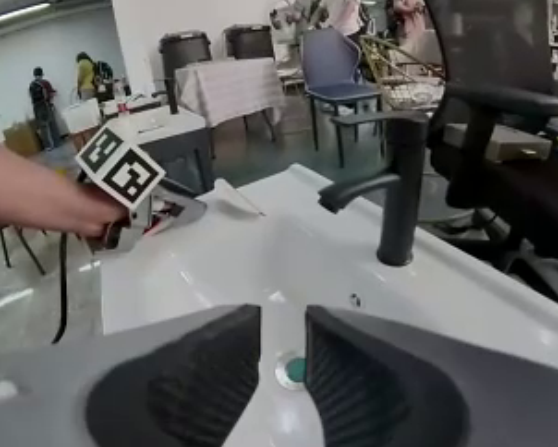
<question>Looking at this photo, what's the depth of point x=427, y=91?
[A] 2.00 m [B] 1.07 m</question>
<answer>B</answer>
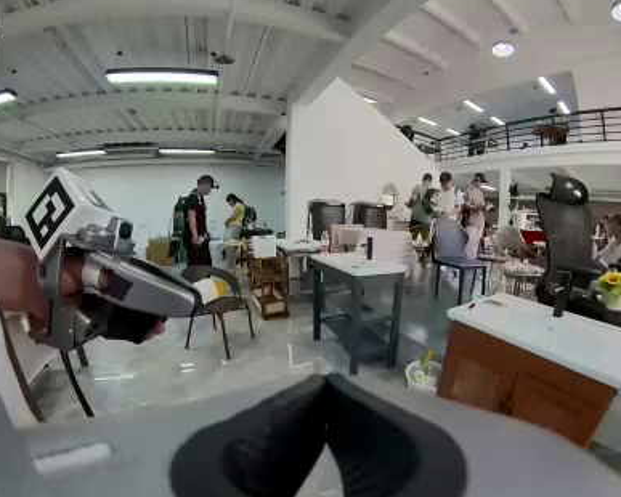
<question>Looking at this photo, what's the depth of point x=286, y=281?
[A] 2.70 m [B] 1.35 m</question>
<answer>A</answer>
